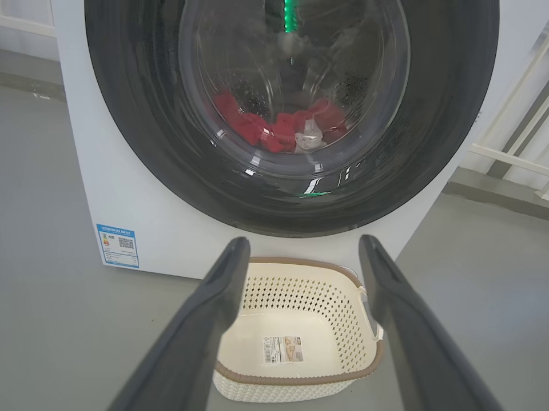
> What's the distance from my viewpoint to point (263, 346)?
Roughly 20.8 inches
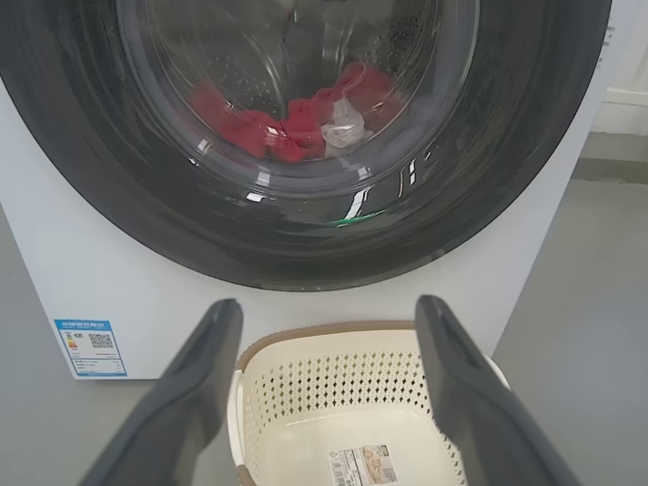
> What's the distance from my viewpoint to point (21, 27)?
Roughly 12.4 inches
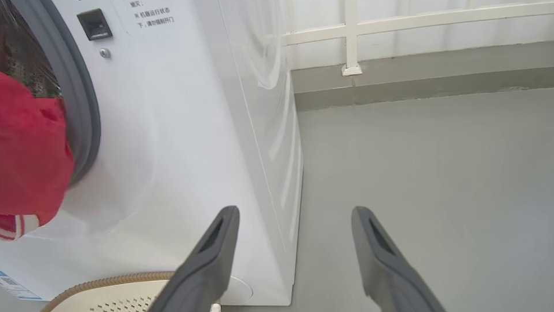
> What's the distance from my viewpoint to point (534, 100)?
Roughly 30.5 inches
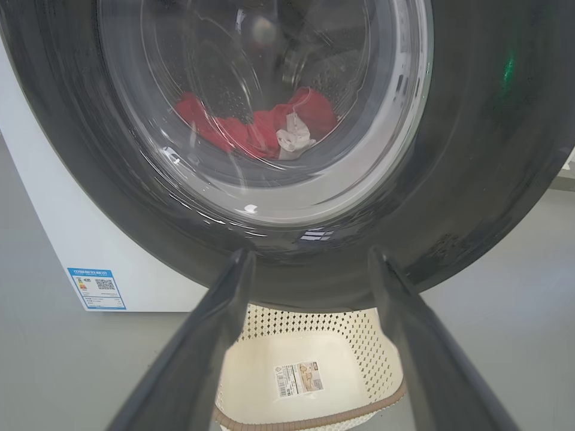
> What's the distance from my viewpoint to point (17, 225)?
Roughly 28.1 inches
